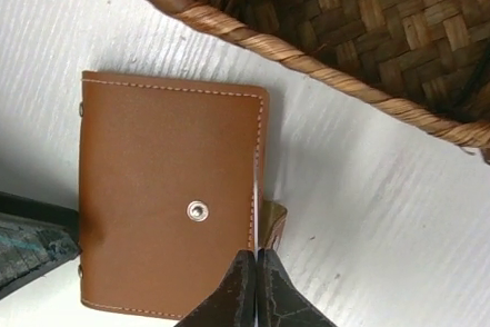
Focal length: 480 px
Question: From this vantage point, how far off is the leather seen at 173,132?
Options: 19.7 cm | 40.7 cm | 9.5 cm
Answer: 19.7 cm

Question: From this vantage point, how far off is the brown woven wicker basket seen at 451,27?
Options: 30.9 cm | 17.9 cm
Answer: 17.9 cm

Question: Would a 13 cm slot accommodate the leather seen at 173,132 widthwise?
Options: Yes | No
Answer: Yes

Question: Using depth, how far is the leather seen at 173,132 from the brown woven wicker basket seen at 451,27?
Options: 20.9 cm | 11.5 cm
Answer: 11.5 cm

